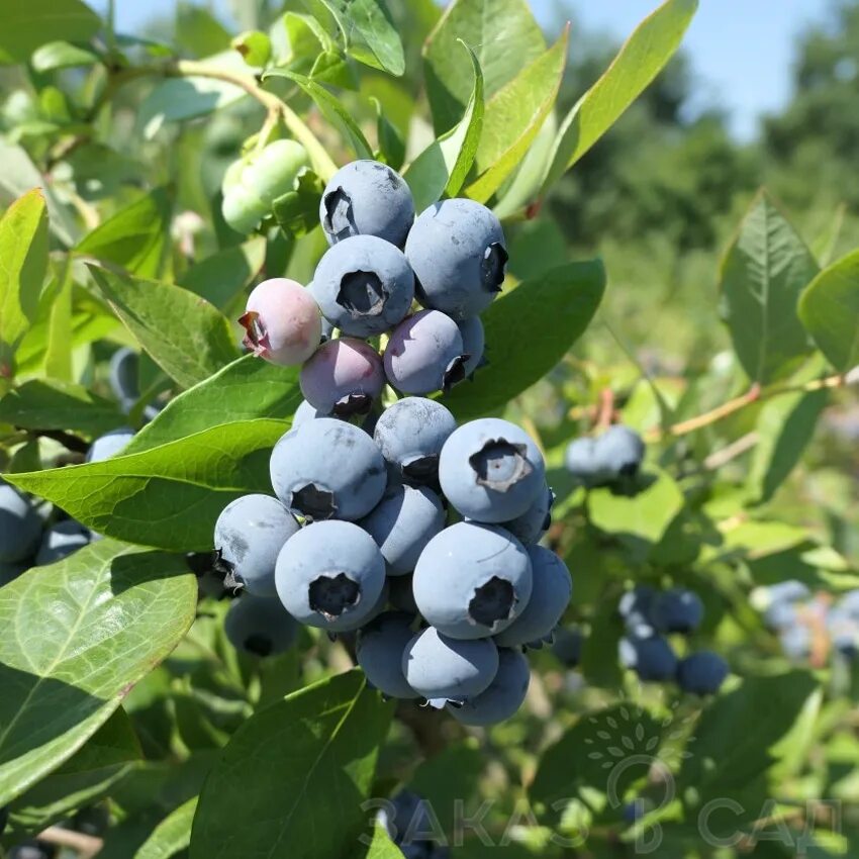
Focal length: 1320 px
**the depth at the blueberry cluster located at (396, 464) (cm)?**
18.5

**distance camera the blueberry located at (457, 257)
(in cm)**
18.4

**is the unripe pink berry located at (282, 321) closer than 30 centimeters to the camera**
Yes.

**Under 50 centimeters from the camera, the green leaf located at (165, 486)?**
Yes.

